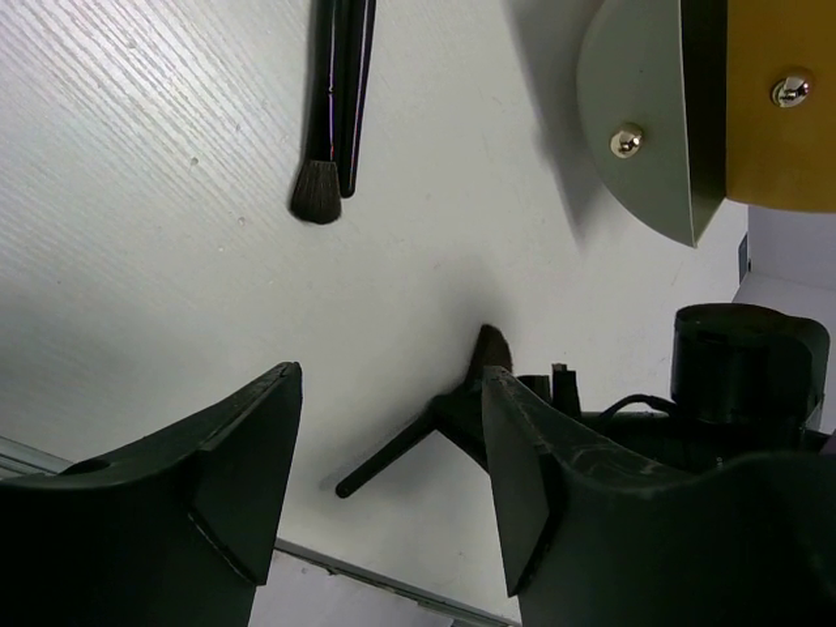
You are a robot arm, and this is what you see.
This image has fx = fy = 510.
Which side would I find the thin black stick at (x=359, y=65) on relative to my fingers, left or right?

left

Which side would I find the black brush at (x=320, y=144) on relative to my fingers, left or right?

left

Tool tip moves 0.3 meters along its heading. Still short of the thin black stick at (x=359, y=65) afterwards? Write 1 for yes and 0 for no.

0

How far must you still advance to be level with the black brush at (x=320, y=144)? A rough figure will do.

approximately 0.15 meters

